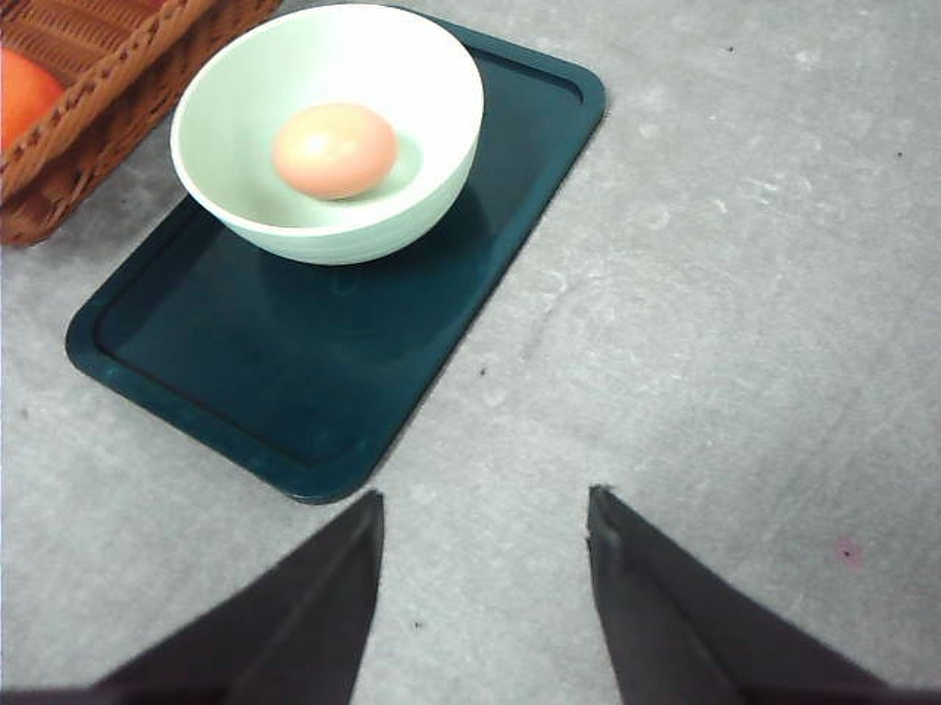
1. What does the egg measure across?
~5.7 cm
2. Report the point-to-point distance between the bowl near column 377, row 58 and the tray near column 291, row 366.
~15.3 cm
